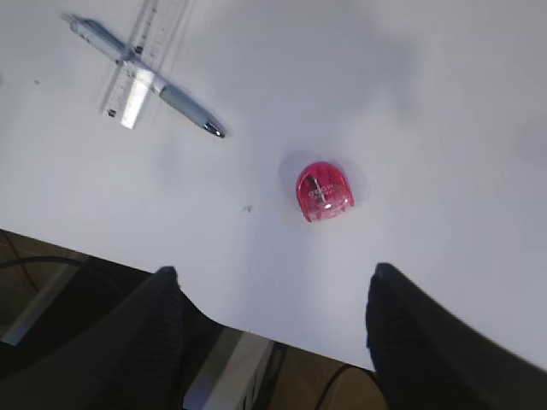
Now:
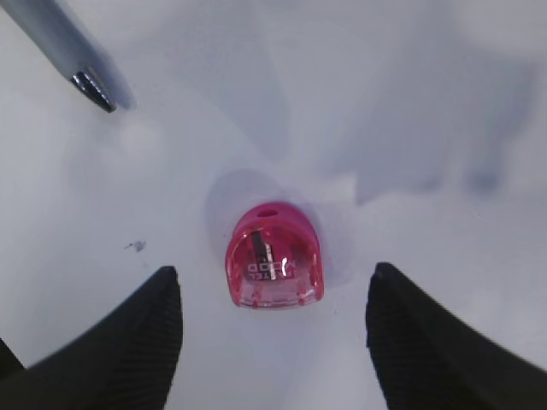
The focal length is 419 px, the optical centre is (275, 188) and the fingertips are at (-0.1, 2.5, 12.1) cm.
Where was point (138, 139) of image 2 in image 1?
[238, 149]
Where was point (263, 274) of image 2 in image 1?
[318, 195]
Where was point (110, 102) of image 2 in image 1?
[223, 134]
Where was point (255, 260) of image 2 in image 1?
[311, 189]
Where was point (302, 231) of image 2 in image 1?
[331, 166]
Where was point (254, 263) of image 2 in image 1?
[311, 191]
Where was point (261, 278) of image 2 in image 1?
[317, 198]
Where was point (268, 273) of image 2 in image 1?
[320, 195]
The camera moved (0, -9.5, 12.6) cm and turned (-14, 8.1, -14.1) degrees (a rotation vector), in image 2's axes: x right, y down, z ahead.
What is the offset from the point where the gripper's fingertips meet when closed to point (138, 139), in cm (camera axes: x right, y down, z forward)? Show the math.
Same point in image 1: (238, 149)
Lens distortion: small
Corrected for the turn = (238, 149) rotated by (14, -8.1, 14.1) degrees = (198, 24)
Shift in y = 24 − 139 = -115 px
Pixels from centre = 24 − 188 = -164 px
Depth = (focal length × move down − pixels from centre × move ahead) ÷ shift = (419 × (-9.5) − (-164) × 12.6) ÷ (-115) = (-3980.5 − (-2066.4)) ÷ (-115) = -1914.1 ÷ (-115) = 16.6 cm
Right of the camera = (x − centre x) × depth ÷ focal length = (138 − 275) × 16.6 ÷ 419 = -5.4 cm
Down from the camera = (y − centre y) × depth ÷ focal length = (139 − 188) × 16.6 ÷ 419 = -1.9 cm
From the fingertips = (right, down, depth) − fingertips = (-5.4, -1.9, 16.6) − (-0.1, 2.5, 12.1) = (-5.3, -4.4, 4.5) cm
Would the fingertips close on that exact spot? no
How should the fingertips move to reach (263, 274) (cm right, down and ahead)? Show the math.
Same point in image 1: (318, 195)
Lens distortion: small
Corrected for the turn = (318, 195) rotated by (14, -8.1, 14.1) degrees = (269, 95)
Shift in y = 95 − 274 = -179 px
Pixels from centre = 95 − 188 = -93 px
Depth = (focal length × move down − pixels from centre × move ahead) ÷ shift = (419 × (-9.5) − (-93) × 12.6) ÷ (-179) = (-3980.5 − (-1171.8)) ÷ (-179) = -2808.7 ÷ (-179) = 15.7 cm
Right of the camera = (x − centre x) × depth ÷ focal length = (263 − 275) × 15.7 ÷ 419 = -0.4 cm
Down from the camera = (y − centre y) × depth ÷ focal length = (274 − 188) × 15.7 ÷ 419 = 3.2 cm
From the fingertips = (right, down, depth) − fingertips = (-0.4, 3.2, 15.7) − (-0.1, 2.5, 12.1) = (-0.3, 0.7, 3.6) cm
Would the fingertips close on that exact spot? no
